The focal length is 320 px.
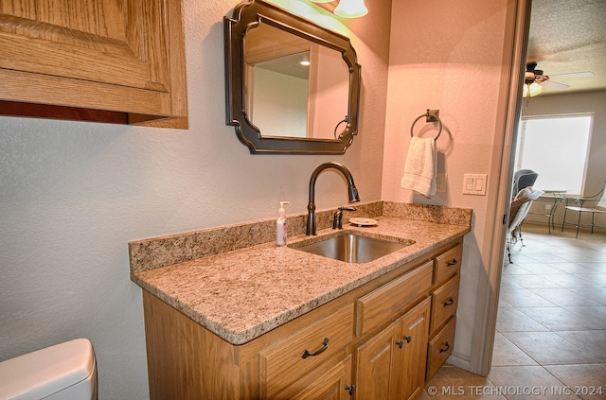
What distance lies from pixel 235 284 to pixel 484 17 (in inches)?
73.0

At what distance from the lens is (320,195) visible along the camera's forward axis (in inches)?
66.8

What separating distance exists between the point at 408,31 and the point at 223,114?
1.39 m

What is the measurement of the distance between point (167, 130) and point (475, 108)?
5.29 feet

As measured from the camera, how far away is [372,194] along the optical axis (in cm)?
206

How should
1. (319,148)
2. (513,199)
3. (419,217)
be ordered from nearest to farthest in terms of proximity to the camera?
(319,148) → (419,217) → (513,199)

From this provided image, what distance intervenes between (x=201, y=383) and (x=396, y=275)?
77cm

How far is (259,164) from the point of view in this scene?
4.48ft

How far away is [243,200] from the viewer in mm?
1315

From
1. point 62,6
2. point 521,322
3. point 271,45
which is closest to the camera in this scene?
point 62,6

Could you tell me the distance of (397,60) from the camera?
79.1 inches

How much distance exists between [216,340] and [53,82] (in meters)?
0.64

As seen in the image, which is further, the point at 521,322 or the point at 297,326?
the point at 521,322

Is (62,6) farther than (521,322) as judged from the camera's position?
No

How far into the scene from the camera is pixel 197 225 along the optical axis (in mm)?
1176

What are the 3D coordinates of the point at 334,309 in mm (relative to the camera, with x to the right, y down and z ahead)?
(96, 331, 963)

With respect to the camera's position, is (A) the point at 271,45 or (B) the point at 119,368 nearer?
(B) the point at 119,368

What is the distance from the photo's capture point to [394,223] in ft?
6.13

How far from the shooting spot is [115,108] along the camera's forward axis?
0.64m

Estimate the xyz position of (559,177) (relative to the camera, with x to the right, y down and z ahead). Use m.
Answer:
(4.92, -0.44, 6.14)

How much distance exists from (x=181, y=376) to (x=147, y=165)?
2.13ft

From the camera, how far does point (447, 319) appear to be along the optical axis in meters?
1.79

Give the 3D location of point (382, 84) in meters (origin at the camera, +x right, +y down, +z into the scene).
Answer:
(0.50, -0.73, 2.02)
